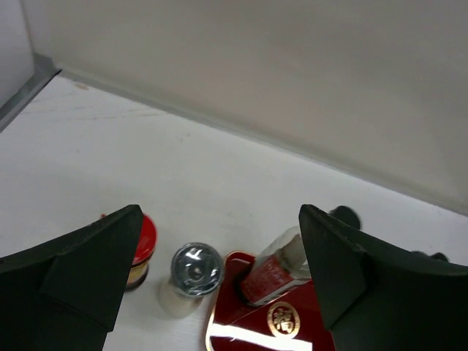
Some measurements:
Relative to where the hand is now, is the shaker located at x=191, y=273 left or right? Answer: Left, judging by the image.
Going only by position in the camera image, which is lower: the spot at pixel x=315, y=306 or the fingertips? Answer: In the camera image, the spot at pixel x=315, y=306 appears lower than the fingertips.
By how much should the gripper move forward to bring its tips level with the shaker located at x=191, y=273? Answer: It's 0.038m.
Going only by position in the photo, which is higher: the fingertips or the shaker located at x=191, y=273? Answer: The fingertips are higher in the photo.
